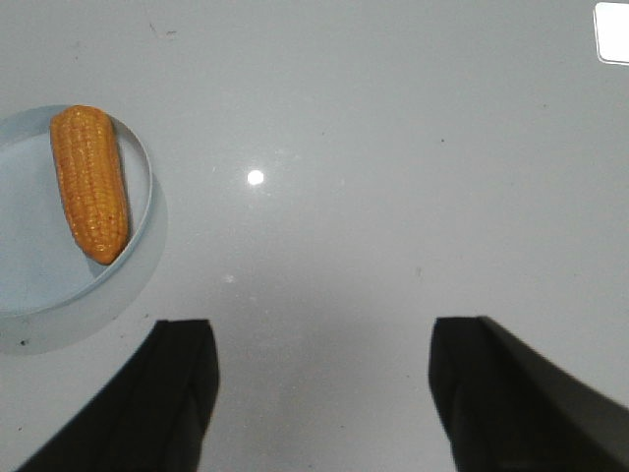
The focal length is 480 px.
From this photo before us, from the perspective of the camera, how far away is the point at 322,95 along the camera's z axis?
0.432 metres

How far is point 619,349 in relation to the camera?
32.8 centimetres

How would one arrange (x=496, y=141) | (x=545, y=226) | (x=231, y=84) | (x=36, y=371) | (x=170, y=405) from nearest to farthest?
(x=170, y=405)
(x=36, y=371)
(x=545, y=226)
(x=496, y=141)
(x=231, y=84)

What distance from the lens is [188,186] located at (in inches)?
15.69

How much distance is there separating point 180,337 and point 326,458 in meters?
0.245

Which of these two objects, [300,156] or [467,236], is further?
[300,156]

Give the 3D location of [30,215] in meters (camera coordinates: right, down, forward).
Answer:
(-0.225, -0.007, 0.392)

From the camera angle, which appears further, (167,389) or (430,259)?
(430,259)

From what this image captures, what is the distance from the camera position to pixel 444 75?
17.13 inches

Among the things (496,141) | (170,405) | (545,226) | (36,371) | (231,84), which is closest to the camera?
(170,405)

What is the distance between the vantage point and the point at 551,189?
1.252 feet

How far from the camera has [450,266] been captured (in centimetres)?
35.8

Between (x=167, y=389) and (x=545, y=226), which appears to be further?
(x=545, y=226)

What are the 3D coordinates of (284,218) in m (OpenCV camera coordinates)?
(-0.021, -0.005, 0.381)

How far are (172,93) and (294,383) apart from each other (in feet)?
0.906

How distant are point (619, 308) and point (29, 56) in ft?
1.795

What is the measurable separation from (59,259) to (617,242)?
16.53 inches

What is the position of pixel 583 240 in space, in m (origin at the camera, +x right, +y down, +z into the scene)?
(0.202, 0.012, 0.362)

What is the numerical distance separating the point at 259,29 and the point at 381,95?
14.1cm

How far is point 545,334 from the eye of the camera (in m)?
0.334

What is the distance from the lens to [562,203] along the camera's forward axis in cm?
37.6

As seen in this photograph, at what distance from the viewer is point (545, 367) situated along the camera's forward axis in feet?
0.286

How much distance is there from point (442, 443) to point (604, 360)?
124 millimetres
